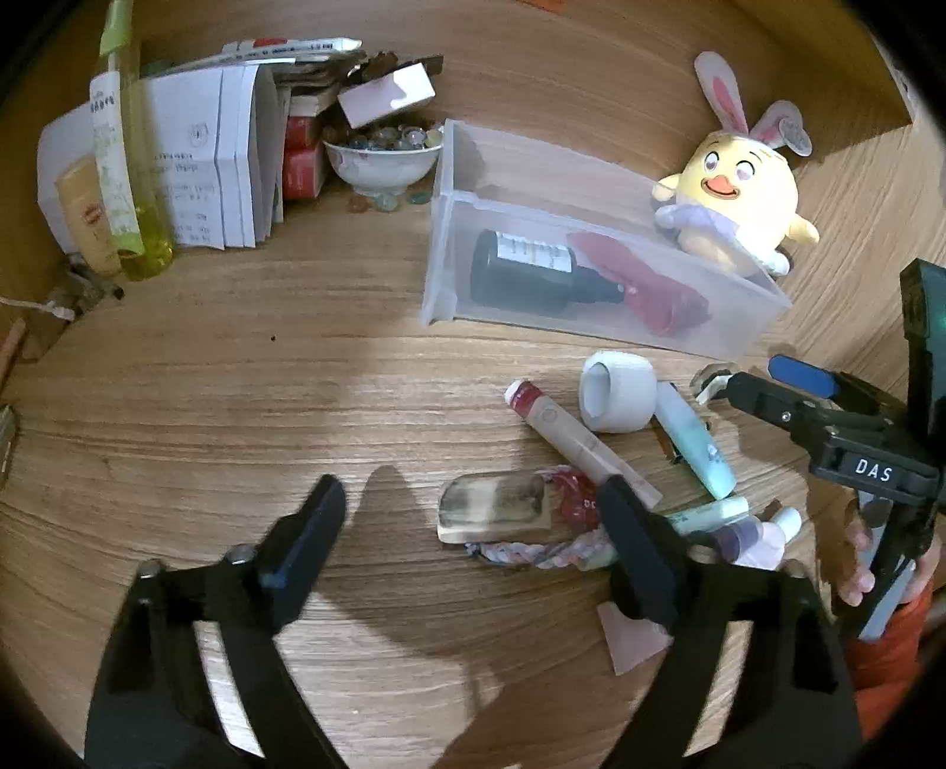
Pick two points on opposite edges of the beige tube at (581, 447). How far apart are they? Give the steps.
Physical span ≈ 1.6 cm
Edges: (568, 463), (593, 434)
Span in pixels = √((593 − 568)² + (463 − 434)²) = 38 px
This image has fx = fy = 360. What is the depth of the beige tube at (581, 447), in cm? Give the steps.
Depth = focal length × physical span / span in pixels = 360 × 1.6 / 38 = 15.2 cm
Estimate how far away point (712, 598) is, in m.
0.05
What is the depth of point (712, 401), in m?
0.21
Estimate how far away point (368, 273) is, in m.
0.21
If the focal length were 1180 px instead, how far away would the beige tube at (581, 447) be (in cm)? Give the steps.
Depth = focal length × physical span / span in pixels = 1180 × 1.6 / 38 = 49.7 cm
